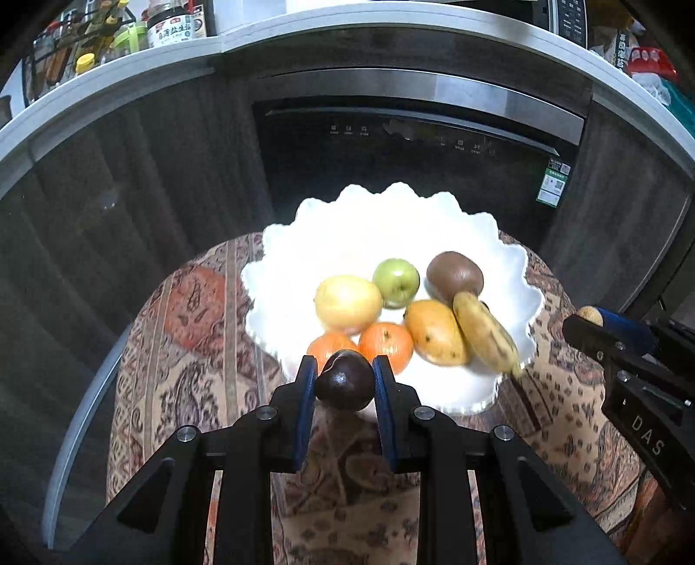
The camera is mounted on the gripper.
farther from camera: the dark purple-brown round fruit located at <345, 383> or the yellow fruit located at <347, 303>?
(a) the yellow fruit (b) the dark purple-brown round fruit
a
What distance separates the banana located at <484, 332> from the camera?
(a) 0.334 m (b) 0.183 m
b
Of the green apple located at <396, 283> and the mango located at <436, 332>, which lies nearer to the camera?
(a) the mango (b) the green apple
a
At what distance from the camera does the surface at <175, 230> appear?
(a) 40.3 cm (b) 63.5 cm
a
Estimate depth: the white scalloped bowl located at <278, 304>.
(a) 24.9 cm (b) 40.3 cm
a
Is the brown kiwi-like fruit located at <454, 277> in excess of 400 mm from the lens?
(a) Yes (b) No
b
